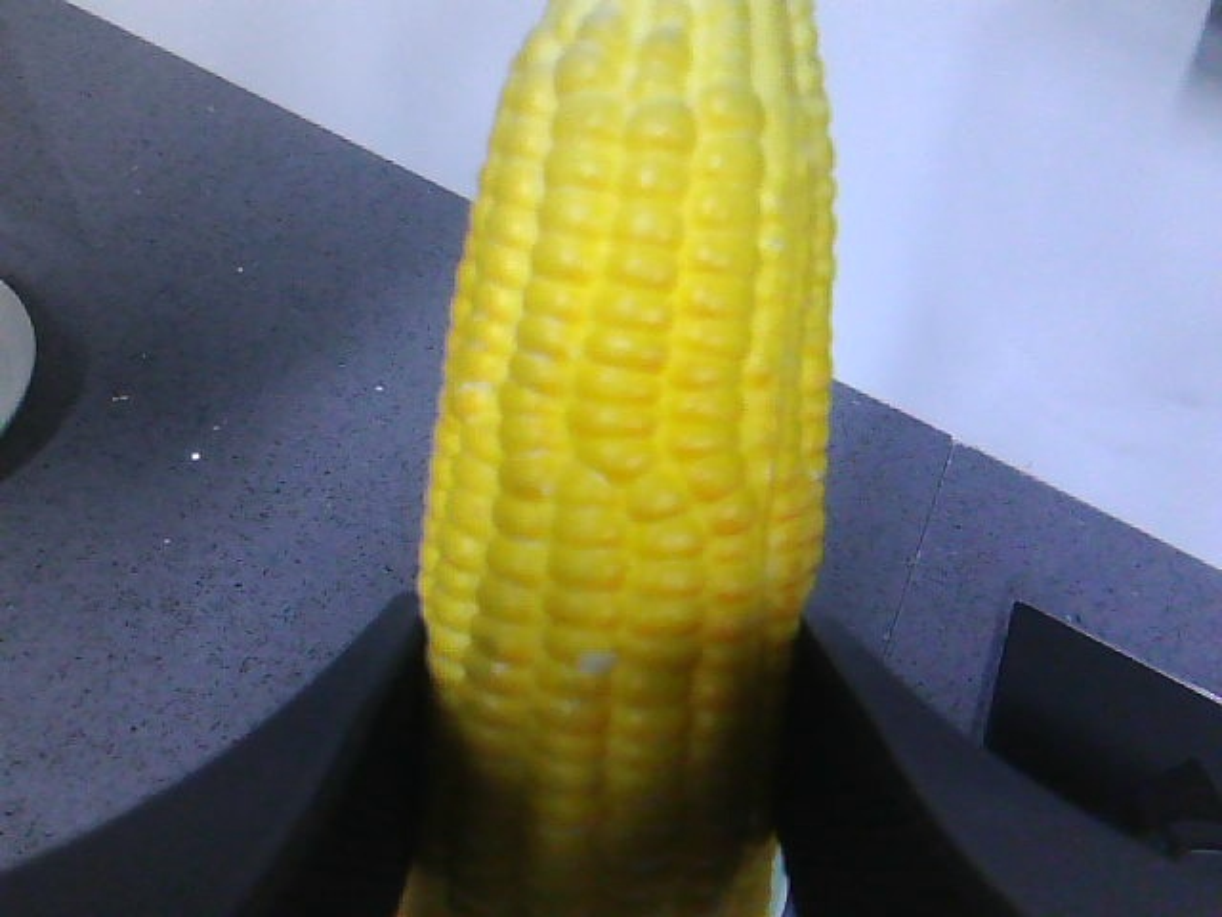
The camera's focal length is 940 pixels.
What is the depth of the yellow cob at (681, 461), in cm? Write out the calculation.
Physical size ≈ 4.3 cm
Opposite edges: (435, 449), (824, 469)
Apparent size = sqrt((824 - 435)^2 + (469 - 449)^2) = 390 px
Depth = focal length * physical size / apparent size = 940 * 4.3 / 390 = 10.4 cm
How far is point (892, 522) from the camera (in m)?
0.56
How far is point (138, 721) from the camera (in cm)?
41.0
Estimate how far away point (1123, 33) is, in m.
0.42
